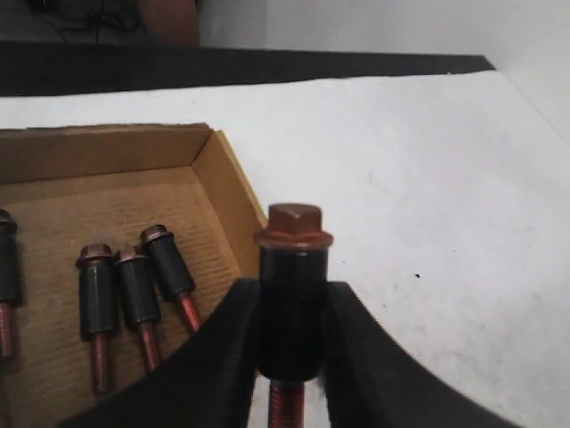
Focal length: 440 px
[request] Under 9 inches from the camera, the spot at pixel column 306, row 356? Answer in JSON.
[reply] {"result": true}
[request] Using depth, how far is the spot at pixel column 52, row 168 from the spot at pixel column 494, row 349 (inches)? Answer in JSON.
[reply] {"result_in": 13.4}
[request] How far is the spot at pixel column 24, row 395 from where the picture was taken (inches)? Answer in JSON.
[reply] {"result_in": 7.6}
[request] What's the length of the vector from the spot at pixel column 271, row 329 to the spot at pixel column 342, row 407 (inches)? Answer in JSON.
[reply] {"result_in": 1.0}
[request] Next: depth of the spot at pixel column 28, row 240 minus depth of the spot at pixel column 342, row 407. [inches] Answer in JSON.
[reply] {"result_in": 5.6}
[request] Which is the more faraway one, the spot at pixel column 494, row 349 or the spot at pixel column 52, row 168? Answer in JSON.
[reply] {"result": "spot at pixel column 494, row 349"}
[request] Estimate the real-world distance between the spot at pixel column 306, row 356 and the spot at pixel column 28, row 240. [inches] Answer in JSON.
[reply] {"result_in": 7.3}
